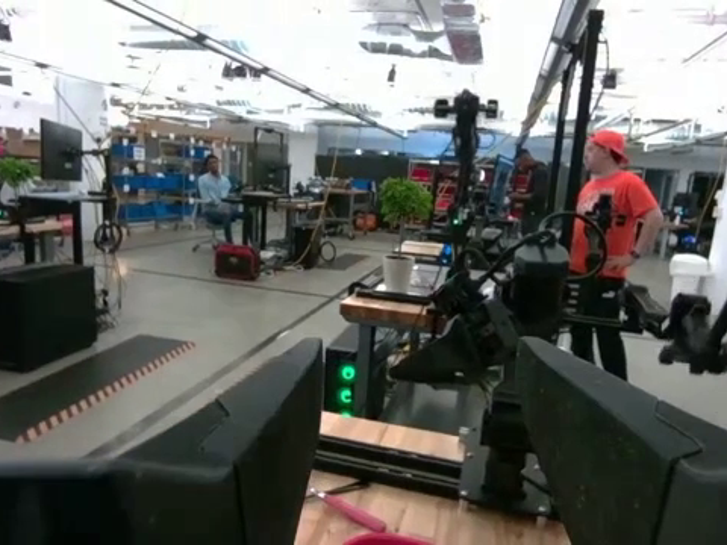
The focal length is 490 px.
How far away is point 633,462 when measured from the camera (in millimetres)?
64

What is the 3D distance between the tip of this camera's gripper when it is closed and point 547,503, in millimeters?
688

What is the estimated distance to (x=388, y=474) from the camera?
0.743 metres

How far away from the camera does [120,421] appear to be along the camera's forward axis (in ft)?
8.479

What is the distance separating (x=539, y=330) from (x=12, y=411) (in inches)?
117.17

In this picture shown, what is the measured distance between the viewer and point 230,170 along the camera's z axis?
610.5 centimetres

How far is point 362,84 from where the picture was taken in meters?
5.710

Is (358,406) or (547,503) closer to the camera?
(547,503)

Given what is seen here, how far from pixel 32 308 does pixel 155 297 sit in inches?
70.61

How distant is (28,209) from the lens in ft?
11.470

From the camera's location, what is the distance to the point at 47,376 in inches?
119.69

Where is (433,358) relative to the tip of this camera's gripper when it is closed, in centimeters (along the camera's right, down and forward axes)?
(6.0, 7.0, 40.4)

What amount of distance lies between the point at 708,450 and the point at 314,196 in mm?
6144

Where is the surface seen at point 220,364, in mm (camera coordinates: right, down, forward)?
(-976, 627, 3385)

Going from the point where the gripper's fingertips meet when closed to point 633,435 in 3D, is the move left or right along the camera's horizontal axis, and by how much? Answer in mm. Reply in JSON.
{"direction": "right", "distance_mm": 22}

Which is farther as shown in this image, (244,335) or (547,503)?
(244,335)

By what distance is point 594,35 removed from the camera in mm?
1580

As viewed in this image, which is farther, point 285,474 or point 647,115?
point 647,115

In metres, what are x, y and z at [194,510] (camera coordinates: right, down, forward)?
(-0.016, 0.023, 0.046)

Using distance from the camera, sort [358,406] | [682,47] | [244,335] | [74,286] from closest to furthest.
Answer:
1. [358,406]
2. [74,286]
3. [244,335]
4. [682,47]

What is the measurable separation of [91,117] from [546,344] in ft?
20.865

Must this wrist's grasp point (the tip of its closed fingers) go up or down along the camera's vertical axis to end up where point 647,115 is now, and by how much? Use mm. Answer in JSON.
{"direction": "up", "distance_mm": 1703}

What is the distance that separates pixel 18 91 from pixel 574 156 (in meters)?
5.637

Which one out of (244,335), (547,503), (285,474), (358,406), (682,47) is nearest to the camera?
(285,474)

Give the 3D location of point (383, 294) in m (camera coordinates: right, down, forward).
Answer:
(0.084, 0.088, 1.971)

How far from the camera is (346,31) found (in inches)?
212.58

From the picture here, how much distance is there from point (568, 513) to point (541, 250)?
1.626ft
